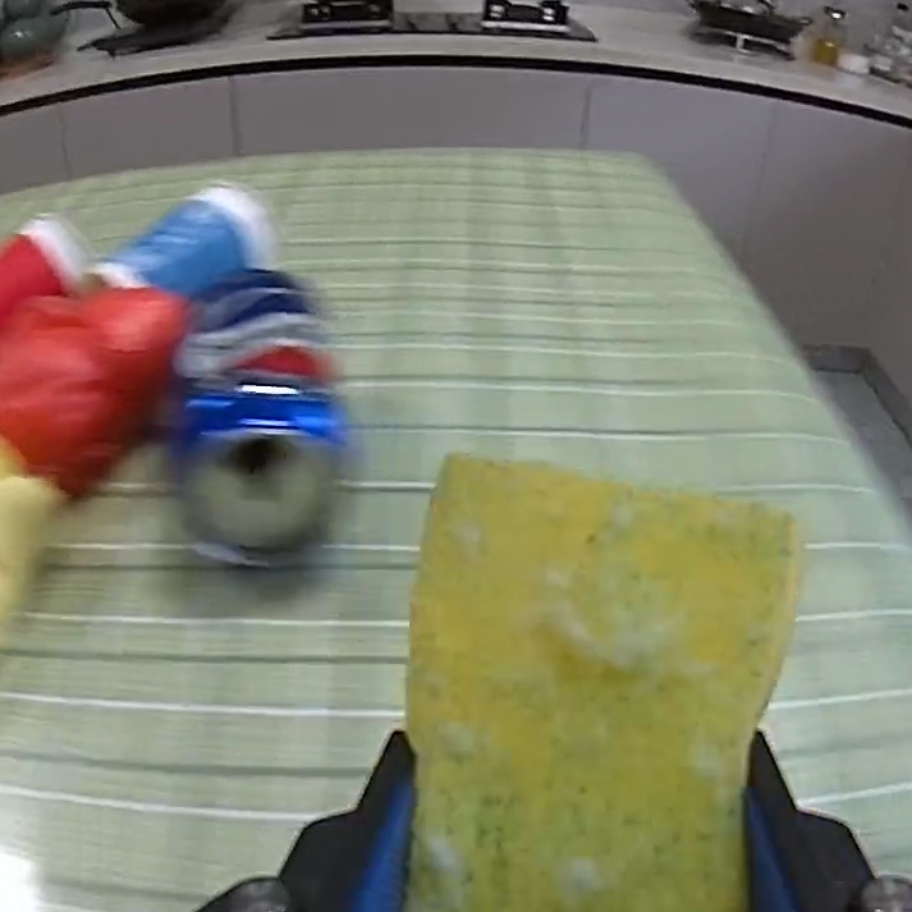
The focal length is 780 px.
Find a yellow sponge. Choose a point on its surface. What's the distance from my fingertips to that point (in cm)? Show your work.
Where the fingertips would meet: pixel (570, 758), depth ≈ 13.1 cm
Yellow sponge: pixel (595, 783), depth ≈ 10.5 cm
Forward = object depth − fingertip depth = 10.5 − 13.1 = -2.6 cm
Right of the fingertips ≈ 0.3 cm
Down from the fingertips ≈ -0.3 cm
Distance = √(forward² + right² + down²) = √((-2.6)² + 0.3² + (-0.3)²) = 2.6 cm
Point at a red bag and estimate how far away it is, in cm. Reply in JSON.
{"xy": [82, 385], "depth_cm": 24.4}
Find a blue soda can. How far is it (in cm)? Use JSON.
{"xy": [260, 448], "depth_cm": 21.5}
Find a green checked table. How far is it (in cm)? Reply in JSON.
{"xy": [466, 322], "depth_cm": 37.3}
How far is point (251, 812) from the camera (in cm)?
18.3
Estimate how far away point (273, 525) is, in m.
0.232
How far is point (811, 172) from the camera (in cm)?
165.4
